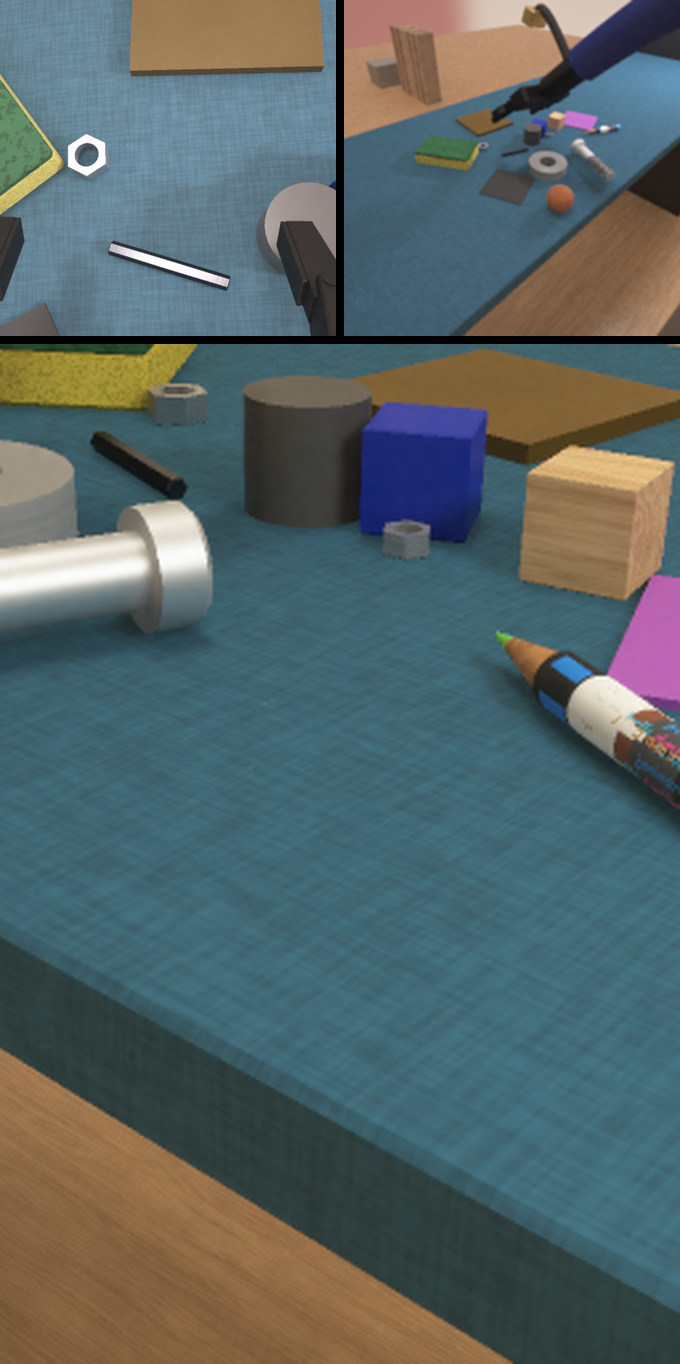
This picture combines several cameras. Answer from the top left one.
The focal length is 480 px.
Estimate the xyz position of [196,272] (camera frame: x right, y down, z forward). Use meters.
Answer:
(0.013, 0.050, 0.228)

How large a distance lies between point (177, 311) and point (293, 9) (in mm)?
169

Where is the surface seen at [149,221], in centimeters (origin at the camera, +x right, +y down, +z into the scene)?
(-0.9, 2.7, 24.2)

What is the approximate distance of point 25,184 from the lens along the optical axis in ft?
0.78

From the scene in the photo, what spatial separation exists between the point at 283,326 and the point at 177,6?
175mm

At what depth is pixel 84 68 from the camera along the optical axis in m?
0.27

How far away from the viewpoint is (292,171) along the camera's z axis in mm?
243

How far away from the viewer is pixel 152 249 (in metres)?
0.24

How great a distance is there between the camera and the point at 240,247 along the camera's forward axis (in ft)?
0.77

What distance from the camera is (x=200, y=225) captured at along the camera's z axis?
0.24m

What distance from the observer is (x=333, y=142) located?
0.25 meters

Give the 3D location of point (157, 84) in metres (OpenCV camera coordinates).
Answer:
(-0.006, -0.045, 0.261)

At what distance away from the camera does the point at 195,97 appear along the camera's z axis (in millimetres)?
257

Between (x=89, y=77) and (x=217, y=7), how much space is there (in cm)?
8.0

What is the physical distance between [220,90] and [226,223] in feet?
0.23

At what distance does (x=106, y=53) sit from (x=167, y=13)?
4.0 cm

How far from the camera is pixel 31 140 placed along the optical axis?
0.23 m
